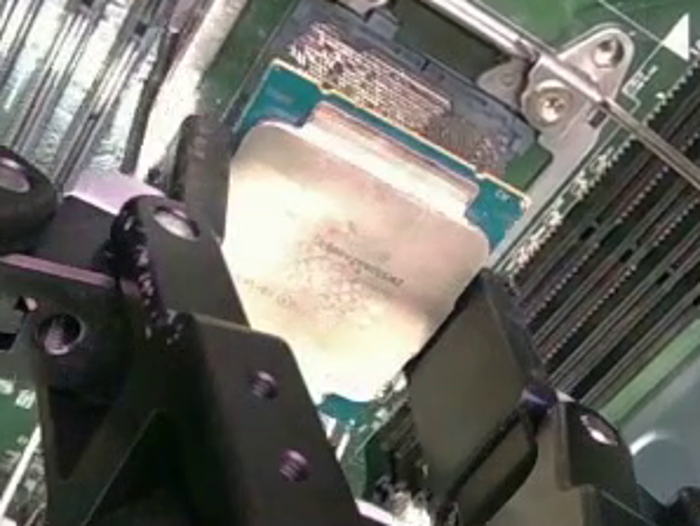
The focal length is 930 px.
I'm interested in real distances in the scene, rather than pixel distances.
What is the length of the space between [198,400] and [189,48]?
0.339 ft

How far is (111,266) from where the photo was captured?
0.11 meters

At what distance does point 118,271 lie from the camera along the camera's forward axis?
106 millimetres

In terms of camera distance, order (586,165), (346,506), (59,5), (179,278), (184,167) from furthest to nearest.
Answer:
(586,165)
(59,5)
(184,167)
(179,278)
(346,506)

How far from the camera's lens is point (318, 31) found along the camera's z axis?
16.7cm

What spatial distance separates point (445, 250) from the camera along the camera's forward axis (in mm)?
144

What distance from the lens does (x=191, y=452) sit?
7.9cm

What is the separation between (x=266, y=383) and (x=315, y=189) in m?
0.06

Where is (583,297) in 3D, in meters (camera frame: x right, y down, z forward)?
(0.049, 0.007, 0.201)

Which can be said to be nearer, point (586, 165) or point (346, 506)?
point (346, 506)

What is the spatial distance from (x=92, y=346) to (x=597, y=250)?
123 millimetres

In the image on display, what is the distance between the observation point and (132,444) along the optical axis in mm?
89

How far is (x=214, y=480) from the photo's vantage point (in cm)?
7.4

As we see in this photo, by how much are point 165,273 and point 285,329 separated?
5.2 centimetres

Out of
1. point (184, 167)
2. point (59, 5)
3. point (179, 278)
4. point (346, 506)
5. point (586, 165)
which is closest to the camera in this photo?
point (346, 506)

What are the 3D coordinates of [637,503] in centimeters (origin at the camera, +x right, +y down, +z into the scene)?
(3.4, 2.8, 11.1)

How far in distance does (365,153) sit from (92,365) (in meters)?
0.05

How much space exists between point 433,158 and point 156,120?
0.200 ft

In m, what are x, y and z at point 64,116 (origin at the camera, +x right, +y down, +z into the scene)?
(-0.054, -0.028, 0.173)

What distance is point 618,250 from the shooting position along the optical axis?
0.19m

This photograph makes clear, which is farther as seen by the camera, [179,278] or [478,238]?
[478,238]

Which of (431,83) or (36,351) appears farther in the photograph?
(431,83)

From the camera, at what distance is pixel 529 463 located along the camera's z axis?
120 mm
